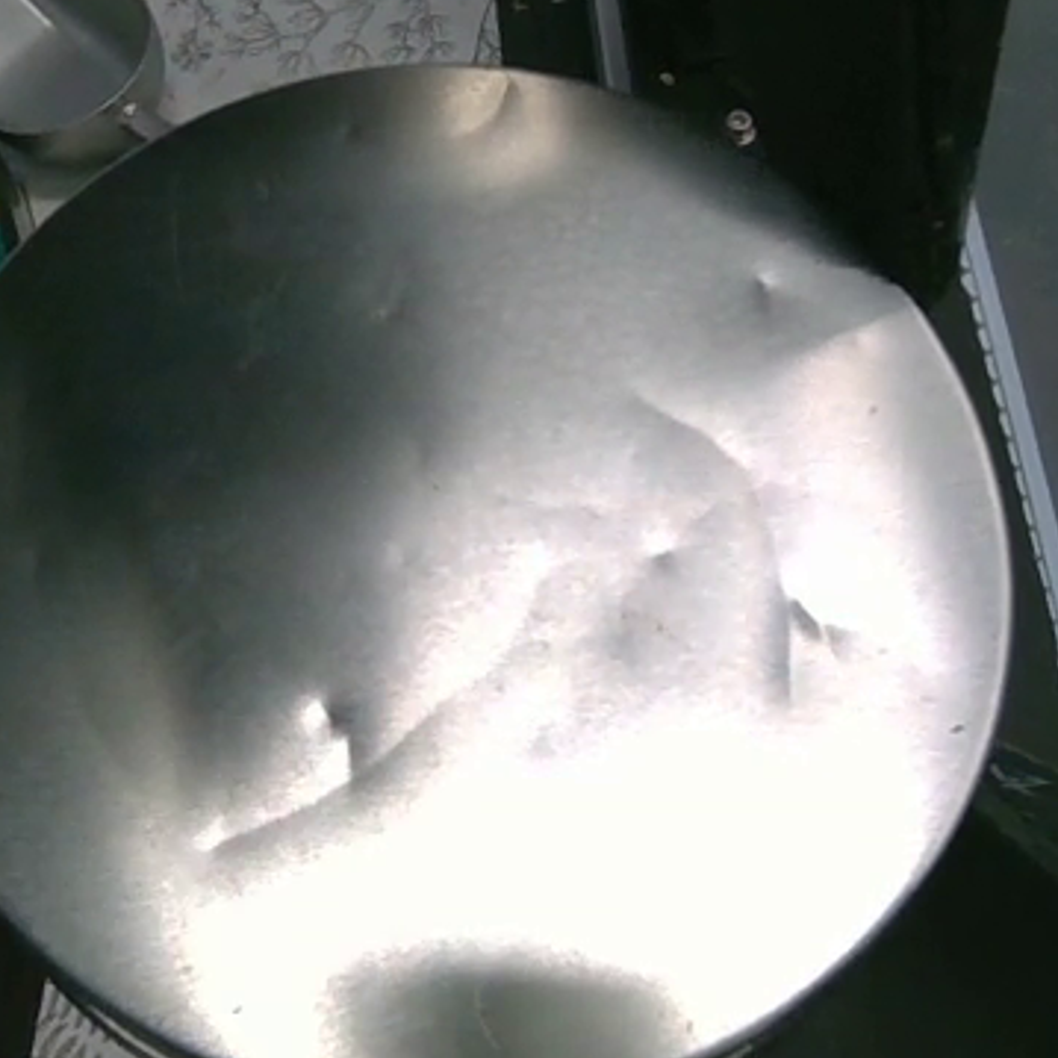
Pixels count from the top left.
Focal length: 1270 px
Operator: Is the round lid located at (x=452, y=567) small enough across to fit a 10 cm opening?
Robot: yes
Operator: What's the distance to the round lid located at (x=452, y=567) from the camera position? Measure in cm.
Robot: Close to 9.0 cm.
